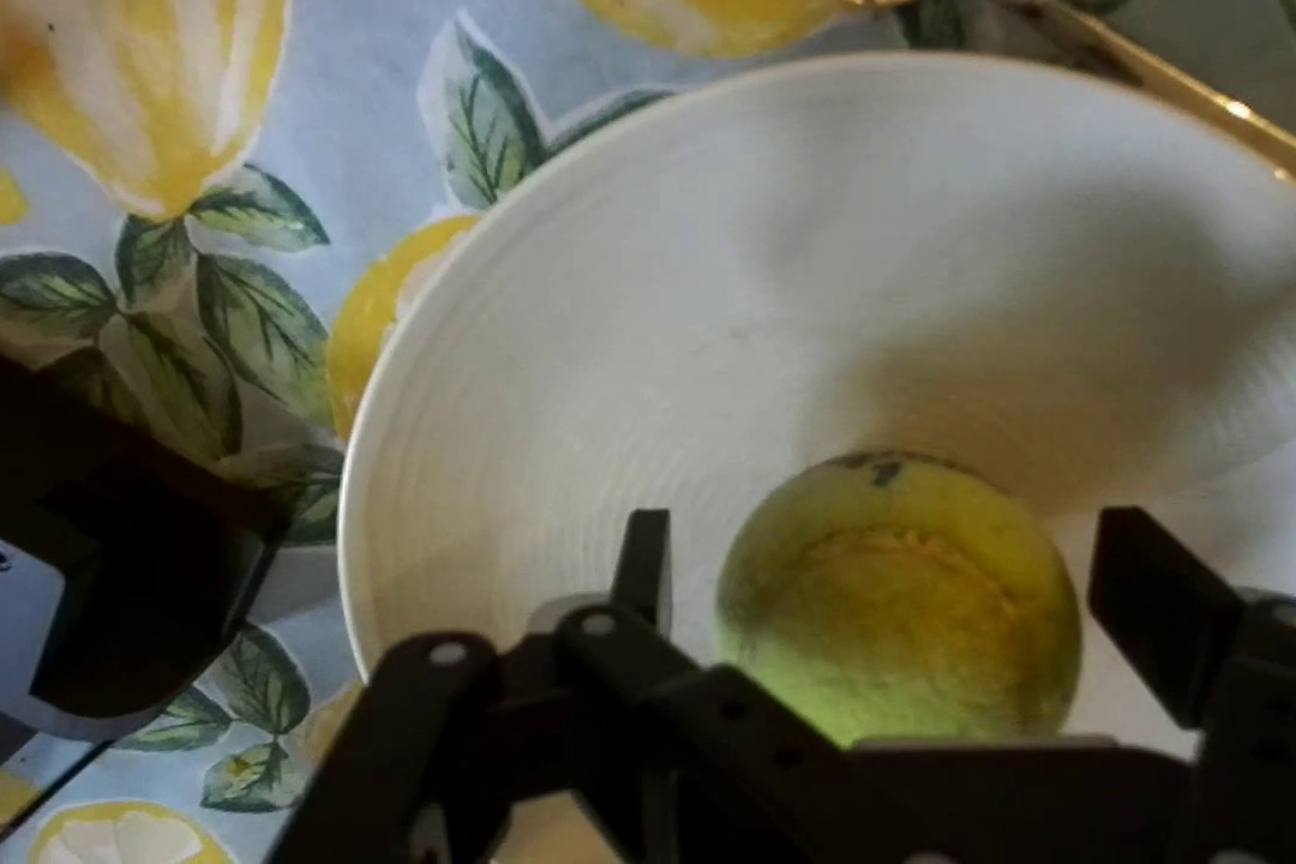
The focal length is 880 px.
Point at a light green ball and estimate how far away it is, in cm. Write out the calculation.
Position in the image: (898, 599)
Opposite edges: (716, 602), (1075, 593)
Span in the image = √((1075 − 716)² + (602 − 593)²) = 359 px
Physical span ≈ 5.9 cm
Depth = focal length × physical span ÷ span in the image = 880 × 5.9 ÷ 359 = 14.5 cm
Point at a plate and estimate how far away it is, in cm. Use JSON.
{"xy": [623, 359], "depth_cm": 17.4}
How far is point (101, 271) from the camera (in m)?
0.18
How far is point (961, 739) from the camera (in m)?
0.10
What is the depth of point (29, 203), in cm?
18.0
